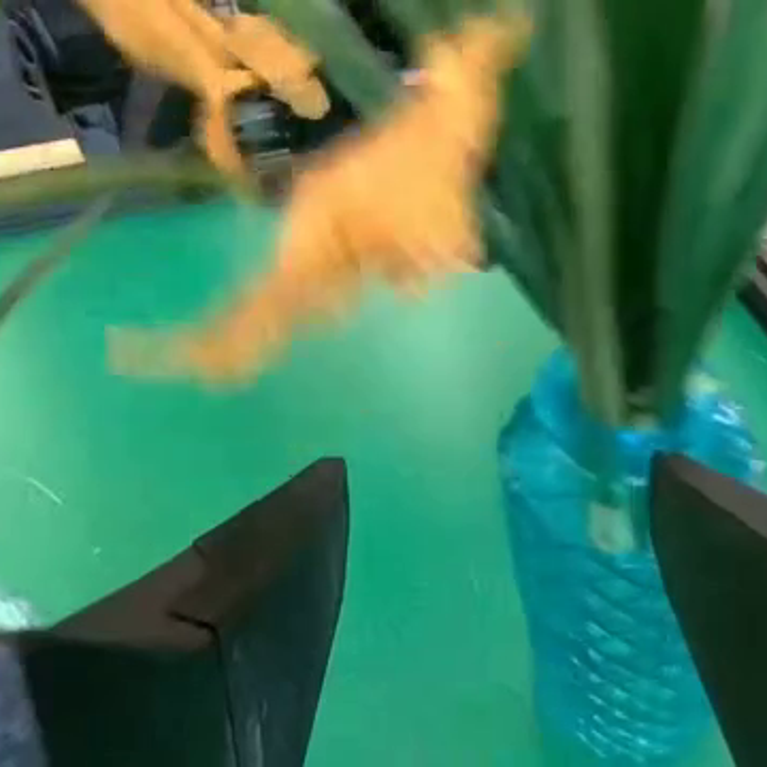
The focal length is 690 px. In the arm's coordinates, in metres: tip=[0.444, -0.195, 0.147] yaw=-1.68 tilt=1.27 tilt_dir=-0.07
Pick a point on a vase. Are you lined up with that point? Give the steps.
Vase: pixel (601, 597)
Spot straight below the gripper: below the image
Error right in the image: about 0.022 m
Error up in the image: about 0.010 m
Image right, in the arm's axes = (cos(yaw), sin(yaw)) = (cos(-1.68), sin(-1.68)) = (-0.109, -0.994)
Image up, in the arm's axes = (-sin(yaw), cos(yaw)) = (0.994, -0.109)
Move = error right * image right + error up * image up = 0.022 * (-0.109, -0.994) + 0.010 * (0.994, -0.109) = (0.008, -0.023) m
New position = tip + move = (0.444, -0.195) + (0.008, -0.023) = (0.452, -0.218) m
Distance to move = sqrt(0.008^2 + (-0.023)^2) = 0.024 m
Lined up (within 0.02 m)? 0.024 >= 0.02, so no
